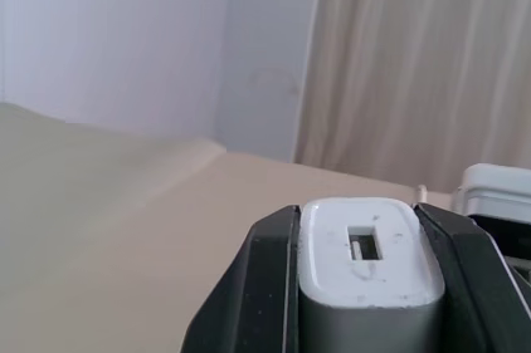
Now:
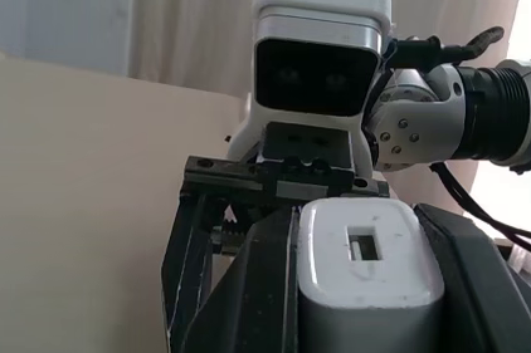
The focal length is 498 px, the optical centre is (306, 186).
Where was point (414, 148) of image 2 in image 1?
out of view
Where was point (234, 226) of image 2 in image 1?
hidden
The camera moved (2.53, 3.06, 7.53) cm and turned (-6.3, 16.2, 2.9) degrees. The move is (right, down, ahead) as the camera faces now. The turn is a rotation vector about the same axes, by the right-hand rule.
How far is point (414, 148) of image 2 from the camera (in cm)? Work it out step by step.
In image 1: out of view, so can't triangulate
Estimated depth ~ 27.4 cm
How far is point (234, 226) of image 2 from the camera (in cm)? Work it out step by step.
In image 1: hidden, so can't triangulate
Estimated depth ~ 19.5 cm
